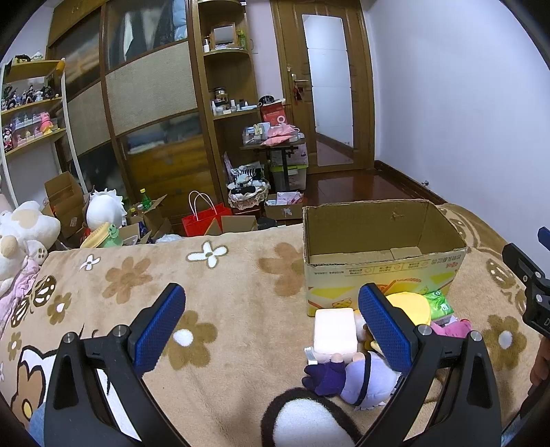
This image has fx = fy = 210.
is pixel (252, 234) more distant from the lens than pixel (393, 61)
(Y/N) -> N.
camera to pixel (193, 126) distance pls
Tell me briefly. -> The distance from the camera to pixel (193, 126) is 1.23 metres.
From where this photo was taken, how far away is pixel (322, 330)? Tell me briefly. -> The depth at pixel (322, 330) is 0.22 metres.
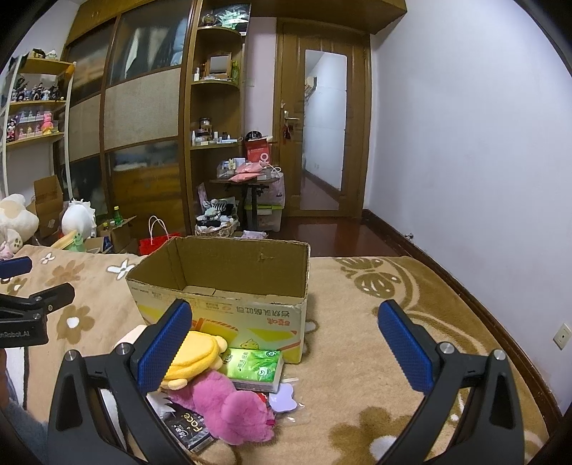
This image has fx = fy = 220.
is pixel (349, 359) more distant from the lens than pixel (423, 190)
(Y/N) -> N.
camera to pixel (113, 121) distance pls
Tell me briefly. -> The distance from the camera to pixel (113, 121) is 1.02 metres.
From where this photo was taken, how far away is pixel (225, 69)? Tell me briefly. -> The depth at pixel (225, 69) is 1.19 metres.
